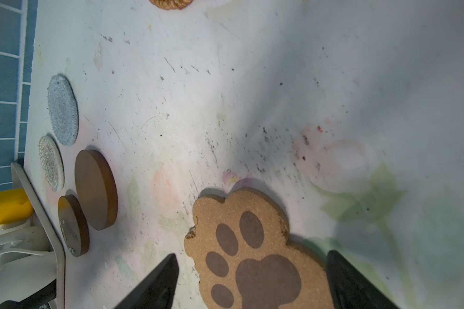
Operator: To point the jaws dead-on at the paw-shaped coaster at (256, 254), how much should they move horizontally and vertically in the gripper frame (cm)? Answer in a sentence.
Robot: The sideways and vertical offset from the gripper's axis to the paw-shaped coaster at (256, 254) is 0.5 centimeters right and 2.6 centimeters down.
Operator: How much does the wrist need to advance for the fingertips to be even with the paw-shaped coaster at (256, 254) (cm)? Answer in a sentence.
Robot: In the pointing direction, the distance still to close between the jaws and the paw-shaped coaster at (256, 254) is 2.3 centimeters.
